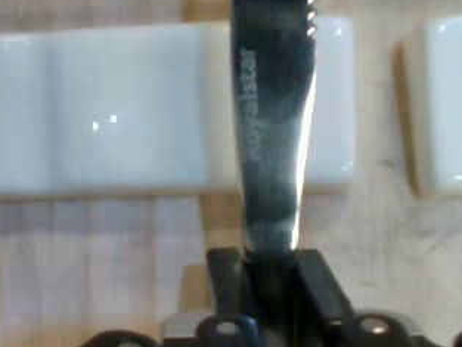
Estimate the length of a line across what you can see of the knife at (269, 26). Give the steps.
True span ≈ 1.5 cm
Endpoints: (232, 27), (313, 26)
Span in the image = √((313 - 232)² + (27 - 26)²) = 81 px
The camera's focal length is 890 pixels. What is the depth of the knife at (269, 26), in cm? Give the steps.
Distance = focal length · true span / span in the image = 890 · 1.5 / 81 = 16.5 cm
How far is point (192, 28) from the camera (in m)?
0.232
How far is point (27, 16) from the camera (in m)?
0.262
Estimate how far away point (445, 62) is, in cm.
22.0
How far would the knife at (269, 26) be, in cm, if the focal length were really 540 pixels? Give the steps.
Distance = focal length · true span / span in the image = 540 · 1.5 / 81 = 10.0 cm
